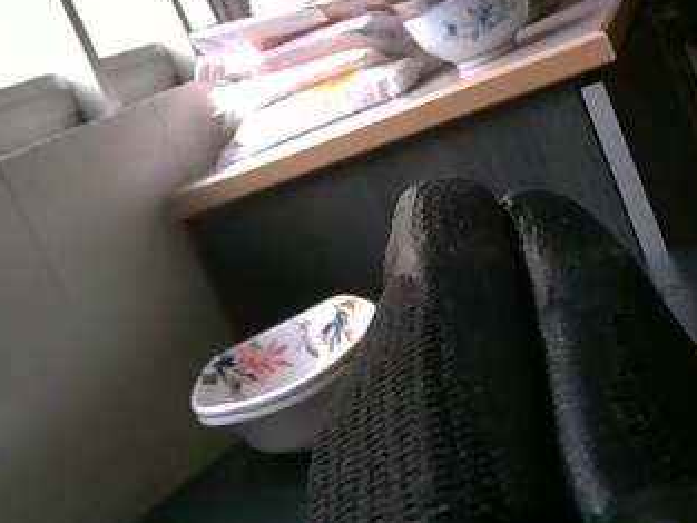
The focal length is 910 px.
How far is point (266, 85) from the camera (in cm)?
85.8
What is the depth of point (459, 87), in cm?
71.6
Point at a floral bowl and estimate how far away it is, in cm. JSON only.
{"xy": [288, 410], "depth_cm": 54.5}
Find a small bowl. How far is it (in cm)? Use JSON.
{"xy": [470, 27], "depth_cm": 76.1}
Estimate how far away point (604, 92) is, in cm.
68.7
